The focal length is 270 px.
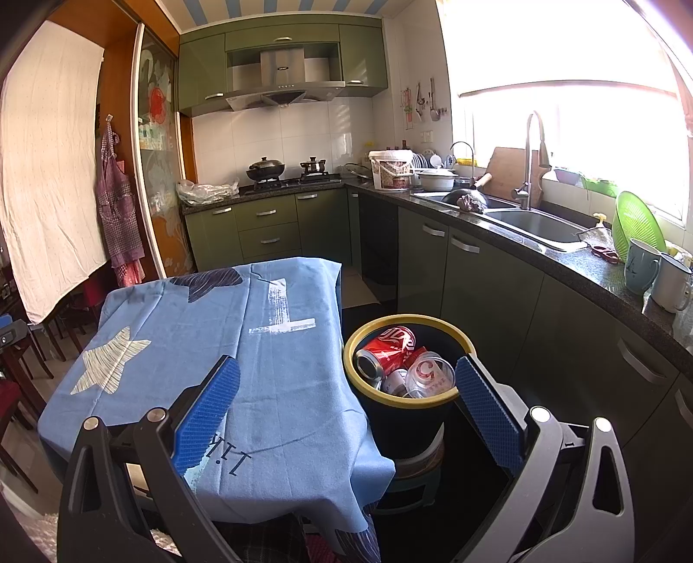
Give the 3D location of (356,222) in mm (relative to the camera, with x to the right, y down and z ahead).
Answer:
(87, -438, 1836)

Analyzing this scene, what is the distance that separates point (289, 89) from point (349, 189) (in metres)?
0.94

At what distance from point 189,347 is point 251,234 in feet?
5.34

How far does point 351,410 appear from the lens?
0.30m

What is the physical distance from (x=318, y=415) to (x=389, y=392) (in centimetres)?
18.8

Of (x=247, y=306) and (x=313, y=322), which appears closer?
(x=313, y=322)

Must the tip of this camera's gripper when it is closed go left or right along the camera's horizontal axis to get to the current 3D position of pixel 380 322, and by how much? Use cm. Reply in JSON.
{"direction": "right", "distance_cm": 7.1}

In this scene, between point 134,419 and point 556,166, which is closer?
point 134,419

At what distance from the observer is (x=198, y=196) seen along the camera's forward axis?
1681mm

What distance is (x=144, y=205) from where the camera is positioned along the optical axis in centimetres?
110.6

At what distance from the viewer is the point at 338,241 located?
2.09 m

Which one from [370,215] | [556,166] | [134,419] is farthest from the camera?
[370,215]

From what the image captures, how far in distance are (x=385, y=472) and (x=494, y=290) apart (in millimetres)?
571

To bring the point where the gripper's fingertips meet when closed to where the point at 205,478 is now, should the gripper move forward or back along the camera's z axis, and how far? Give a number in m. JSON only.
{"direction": "forward", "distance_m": 0.070}

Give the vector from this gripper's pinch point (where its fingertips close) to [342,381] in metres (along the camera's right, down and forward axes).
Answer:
(-0.003, 0.090, 0.211)

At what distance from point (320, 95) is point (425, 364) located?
7.374ft

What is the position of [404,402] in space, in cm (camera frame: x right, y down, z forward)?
(8.3, 16.2, 34.0)

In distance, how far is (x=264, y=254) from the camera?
199.8cm

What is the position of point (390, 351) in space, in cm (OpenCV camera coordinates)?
(7.8, 11.2, 44.3)

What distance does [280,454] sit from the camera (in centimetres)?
23.9

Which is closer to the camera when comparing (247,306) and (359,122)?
(247,306)

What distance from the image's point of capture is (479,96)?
111.7 centimetres

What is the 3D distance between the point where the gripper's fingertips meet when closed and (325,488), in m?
0.17

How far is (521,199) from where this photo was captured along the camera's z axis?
874mm

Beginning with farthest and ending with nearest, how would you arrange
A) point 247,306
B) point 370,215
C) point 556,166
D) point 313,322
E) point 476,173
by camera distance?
point 370,215
point 476,173
point 556,166
point 247,306
point 313,322

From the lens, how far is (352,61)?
1604 millimetres

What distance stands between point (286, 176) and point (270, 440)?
7.699 feet
